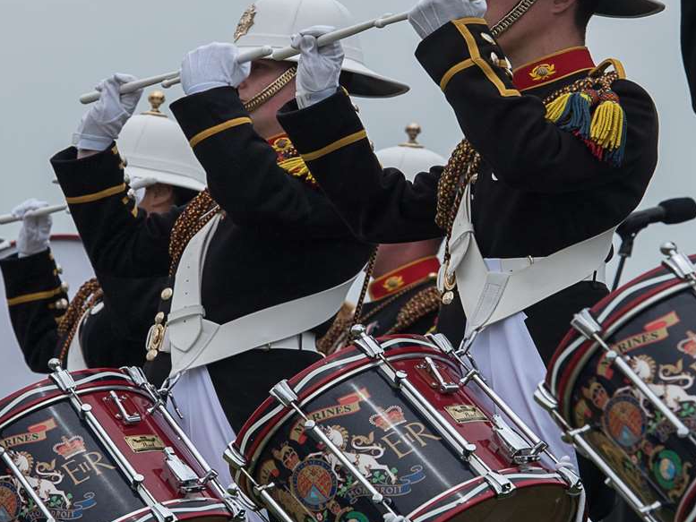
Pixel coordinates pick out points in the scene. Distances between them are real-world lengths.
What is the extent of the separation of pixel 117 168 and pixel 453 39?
356 cm

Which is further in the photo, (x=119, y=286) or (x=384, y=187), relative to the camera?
(x=119, y=286)

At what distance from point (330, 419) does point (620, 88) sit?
134 cm

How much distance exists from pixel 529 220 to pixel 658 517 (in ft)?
8.50

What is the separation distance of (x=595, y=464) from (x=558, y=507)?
55.3 inches

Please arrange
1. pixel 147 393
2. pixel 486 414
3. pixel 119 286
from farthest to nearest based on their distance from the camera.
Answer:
pixel 119 286 → pixel 147 393 → pixel 486 414

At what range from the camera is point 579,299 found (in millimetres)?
10635

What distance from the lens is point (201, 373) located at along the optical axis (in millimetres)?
12285

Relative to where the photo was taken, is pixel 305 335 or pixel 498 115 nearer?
pixel 498 115

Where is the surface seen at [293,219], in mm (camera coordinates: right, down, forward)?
(-149, -112, 12029)

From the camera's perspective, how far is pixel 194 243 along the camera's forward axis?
12826 millimetres

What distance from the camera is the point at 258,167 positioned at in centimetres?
1199

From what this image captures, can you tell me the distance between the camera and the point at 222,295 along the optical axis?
1227 cm

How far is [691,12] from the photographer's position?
9.60 metres

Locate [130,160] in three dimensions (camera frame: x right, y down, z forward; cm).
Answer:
(-83, -38, 1678)

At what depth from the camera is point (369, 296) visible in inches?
663

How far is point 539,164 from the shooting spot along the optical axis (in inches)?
399

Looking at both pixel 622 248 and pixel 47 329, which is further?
pixel 47 329

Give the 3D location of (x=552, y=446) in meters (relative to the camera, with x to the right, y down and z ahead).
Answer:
(0.50, 0.45, 10.74)

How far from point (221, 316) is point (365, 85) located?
2.35 m

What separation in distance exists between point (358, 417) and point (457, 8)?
3.76 feet

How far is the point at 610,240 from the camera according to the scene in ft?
36.0

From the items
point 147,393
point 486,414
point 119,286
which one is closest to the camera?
point 486,414
